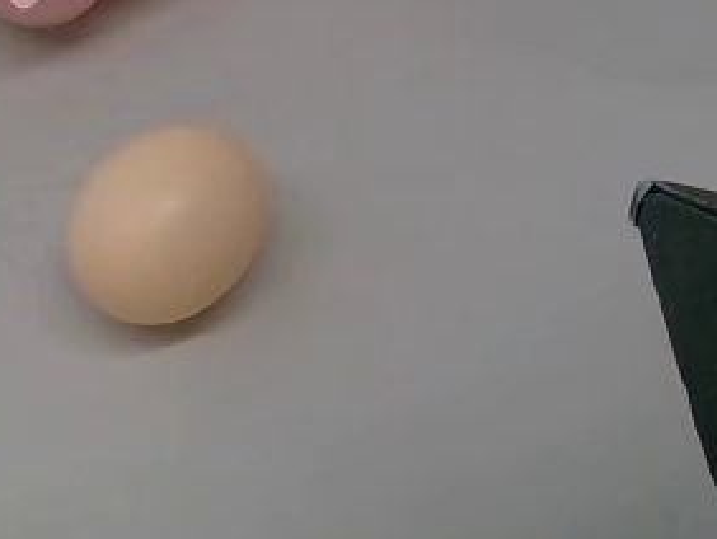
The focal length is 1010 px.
How far does the camera sit from the surface at (242, 280)?
1. 223 mm 2. 326 mm
1
From the camera, how far is the surface at (451, 209)?
1. 105 mm 2. 69 mm 3. 159 mm 4. 242 mm
4
What's the z-distance of the surface at (380, 54) from the camera?
1. 271 mm 2. 505 mm 3. 146 mm
1
Estimate the distance between the camera and the surface at (232, 387).
1. 304 mm 2. 141 mm 3. 207 mm 4. 97 mm
3
What's farther from the viewpoint: the surface at (354, 143) or the surface at (703, 308)?
1. the surface at (354, 143) 2. the surface at (703, 308)
1
So how far away from us is the surface at (644, 222) in this picture?
1. 233 mm 2. 109 mm 3. 495 mm 4. 1054 mm
2
